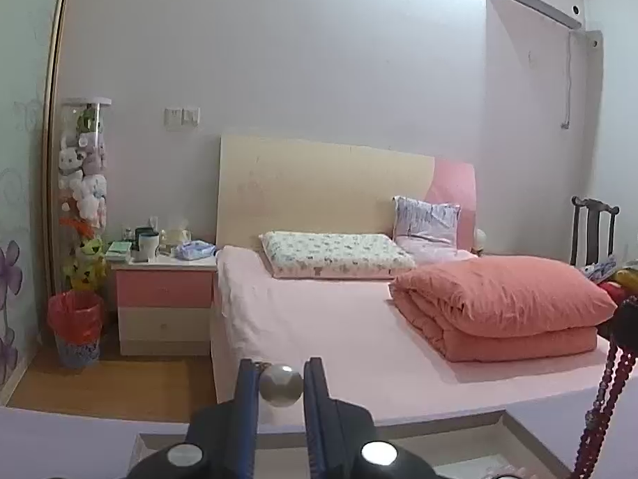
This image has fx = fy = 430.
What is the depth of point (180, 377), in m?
1.769
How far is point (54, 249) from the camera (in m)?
1.932
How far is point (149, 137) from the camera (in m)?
1.979
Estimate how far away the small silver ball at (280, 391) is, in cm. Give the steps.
Real size ≈ 1.3 cm
Opposite edges: (280, 364), (280, 407)
Size in pixels = 407 − 364 = 43 px
Depth = focal length × real size ÷ size in pixels = 430 × 1.3 ÷ 43 = 13.0 cm
